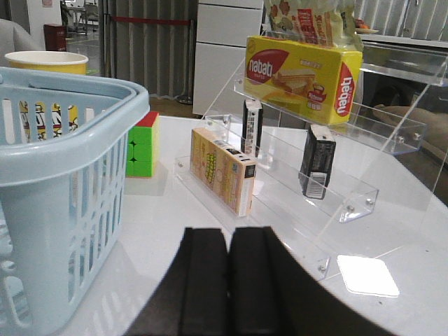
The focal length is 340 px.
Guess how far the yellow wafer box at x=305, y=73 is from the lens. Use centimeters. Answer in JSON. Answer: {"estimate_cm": 45.3}
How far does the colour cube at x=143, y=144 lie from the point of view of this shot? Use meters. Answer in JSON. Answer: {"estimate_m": 0.553}
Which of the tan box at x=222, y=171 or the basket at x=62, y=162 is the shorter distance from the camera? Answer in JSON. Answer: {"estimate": "basket"}
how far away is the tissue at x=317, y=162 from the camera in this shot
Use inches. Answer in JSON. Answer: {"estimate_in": 15.1}
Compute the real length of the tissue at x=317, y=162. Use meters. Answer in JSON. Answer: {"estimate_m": 0.084}
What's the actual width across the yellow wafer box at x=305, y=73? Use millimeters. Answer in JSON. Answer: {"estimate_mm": 91}
